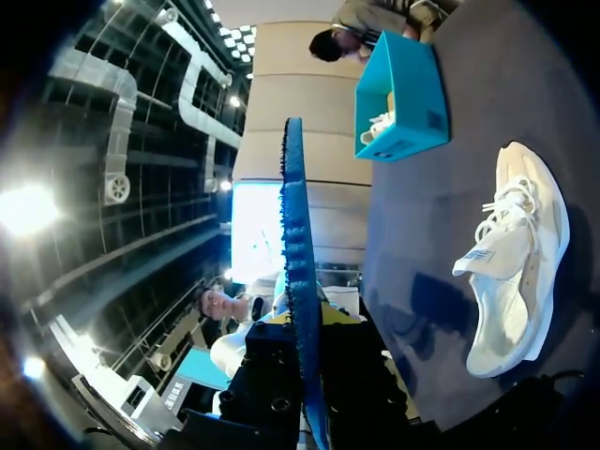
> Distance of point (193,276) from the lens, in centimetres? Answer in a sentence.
Seen from the camera, point (193,276) lies at a depth of 597.3 cm.
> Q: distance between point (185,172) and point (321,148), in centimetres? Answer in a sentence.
As the crow flies, point (185,172) to point (321,148) is 513.0 cm.
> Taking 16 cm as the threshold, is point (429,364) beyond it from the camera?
Yes.
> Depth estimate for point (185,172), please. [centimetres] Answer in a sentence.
Measured from the camera, point (185,172) is 499.5 cm away.
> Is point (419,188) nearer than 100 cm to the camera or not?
Yes.
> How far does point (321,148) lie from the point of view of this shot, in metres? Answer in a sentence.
From the viewpoint of this photo, point (321,148) is 1.990 m away.
